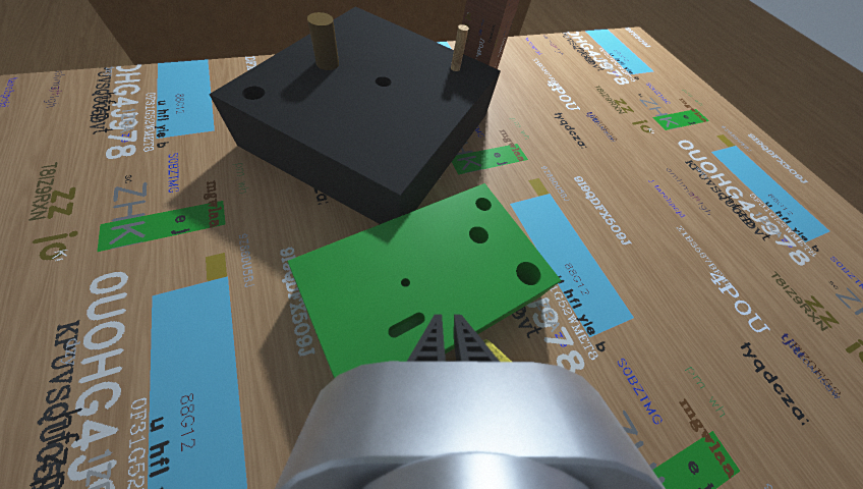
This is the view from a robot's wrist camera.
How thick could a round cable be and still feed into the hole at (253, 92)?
0.019 m
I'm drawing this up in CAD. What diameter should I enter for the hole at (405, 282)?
0.007 m
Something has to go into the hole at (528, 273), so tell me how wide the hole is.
0.021 m
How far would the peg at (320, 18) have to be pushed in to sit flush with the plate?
0.040 m
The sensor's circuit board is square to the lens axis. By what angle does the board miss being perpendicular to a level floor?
60 deg
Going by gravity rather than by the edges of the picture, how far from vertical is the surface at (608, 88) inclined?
90 deg
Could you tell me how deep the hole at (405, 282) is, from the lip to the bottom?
0.013 m
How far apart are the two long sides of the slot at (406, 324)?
0.008 m
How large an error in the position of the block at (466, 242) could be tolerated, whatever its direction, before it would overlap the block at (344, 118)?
0.004 m
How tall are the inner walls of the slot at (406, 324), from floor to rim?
0.011 m
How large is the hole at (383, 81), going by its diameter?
0.016 m
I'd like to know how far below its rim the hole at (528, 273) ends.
0.026 m
